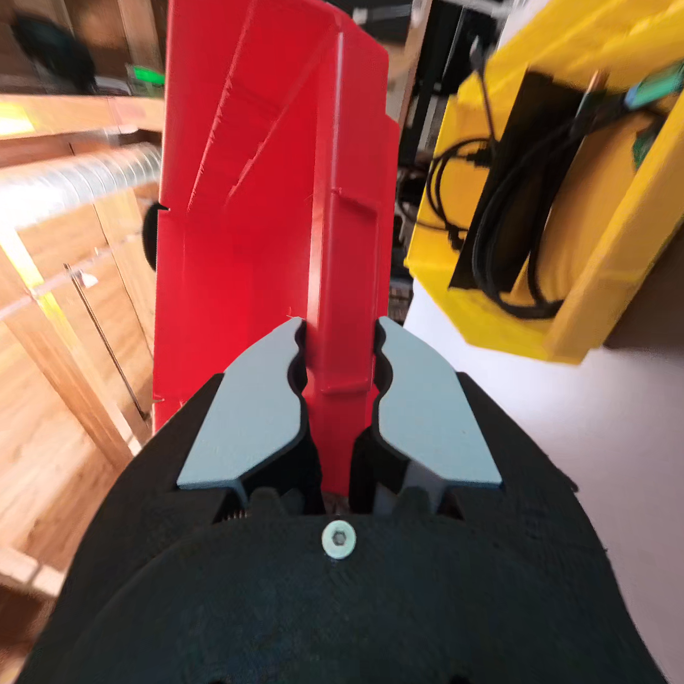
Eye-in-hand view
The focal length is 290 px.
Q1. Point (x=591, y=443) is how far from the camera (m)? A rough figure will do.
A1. Looks like 0.22 m.

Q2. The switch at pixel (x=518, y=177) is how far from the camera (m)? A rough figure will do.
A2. Looks like 0.27 m.

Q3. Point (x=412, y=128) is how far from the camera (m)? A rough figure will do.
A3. Looks like 1.50 m.

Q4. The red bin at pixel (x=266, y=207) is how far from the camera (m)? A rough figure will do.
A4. Looks like 0.26 m.

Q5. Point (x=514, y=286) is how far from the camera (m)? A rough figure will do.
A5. Looks like 0.33 m.

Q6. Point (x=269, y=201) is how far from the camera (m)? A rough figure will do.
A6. Looks like 0.25 m.

